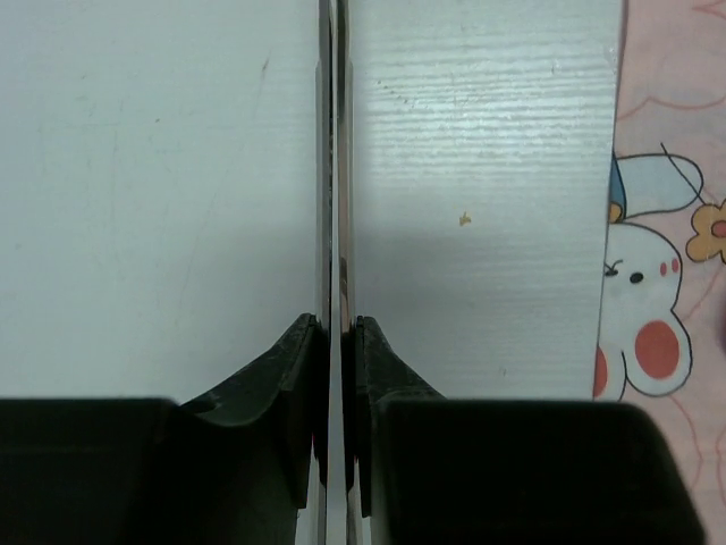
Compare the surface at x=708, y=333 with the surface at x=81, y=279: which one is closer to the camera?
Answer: Of the surface at x=708, y=333 and the surface at x=81, y=279, nearest the camera position is the surface at x=708, y=333.
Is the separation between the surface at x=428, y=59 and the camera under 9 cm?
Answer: Nope.
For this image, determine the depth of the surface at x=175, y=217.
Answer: Relative to the camera, the surface at x=175, y=217 sits at a depth of 17.9 cm.
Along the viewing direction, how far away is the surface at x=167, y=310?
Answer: Seen from the camera, the surface at x=167, y=310 lies at a depth of 18.7 cm.
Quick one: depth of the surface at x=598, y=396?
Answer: From the lens, the surface at x=598, y=396 is about 17.0 cm away.
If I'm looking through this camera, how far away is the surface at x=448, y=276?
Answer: The estimated depth of the surface at x=448, y=276 from the camera is 16.9 cm.
